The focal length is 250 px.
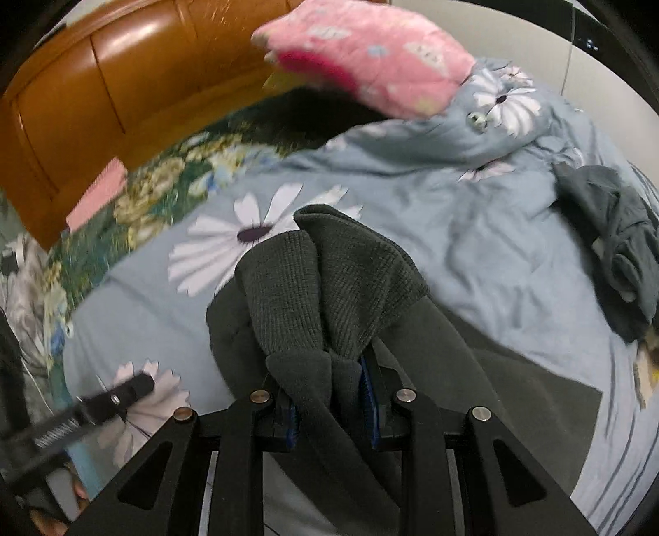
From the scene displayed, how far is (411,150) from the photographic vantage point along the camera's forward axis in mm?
311

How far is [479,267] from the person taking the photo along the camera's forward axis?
22.8 centimetres

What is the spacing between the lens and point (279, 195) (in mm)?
345

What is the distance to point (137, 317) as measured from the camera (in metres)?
0.248

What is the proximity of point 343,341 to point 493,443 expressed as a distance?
0.202 feet

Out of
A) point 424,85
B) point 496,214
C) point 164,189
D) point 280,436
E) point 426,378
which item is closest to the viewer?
point 280,436

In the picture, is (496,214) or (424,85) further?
(424,85)

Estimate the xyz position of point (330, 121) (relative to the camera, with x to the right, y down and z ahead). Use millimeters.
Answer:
(5, -386, 526)

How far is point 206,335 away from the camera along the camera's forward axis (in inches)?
9.36

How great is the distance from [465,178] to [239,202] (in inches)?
13.00

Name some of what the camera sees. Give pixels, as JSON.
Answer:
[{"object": "wooden headboard", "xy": [103, 83]}, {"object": "pants", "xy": [325, 284]}]

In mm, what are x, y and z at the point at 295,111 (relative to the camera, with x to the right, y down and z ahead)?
(-93, -480, 597)

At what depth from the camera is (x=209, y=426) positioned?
0.207 ft

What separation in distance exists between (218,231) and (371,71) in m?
0.328

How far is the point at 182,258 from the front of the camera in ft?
0.977

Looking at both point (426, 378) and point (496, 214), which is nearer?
point (426, 378)

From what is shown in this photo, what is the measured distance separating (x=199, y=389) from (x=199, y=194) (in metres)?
0.372

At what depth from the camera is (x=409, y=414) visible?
6.4cm
